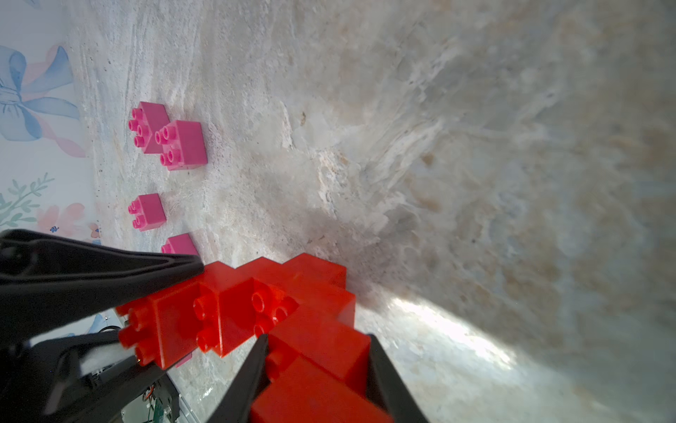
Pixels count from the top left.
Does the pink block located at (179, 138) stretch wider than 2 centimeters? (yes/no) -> yes
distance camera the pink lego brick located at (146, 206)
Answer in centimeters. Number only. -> 25.7
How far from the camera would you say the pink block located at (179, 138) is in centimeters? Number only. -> 17.8
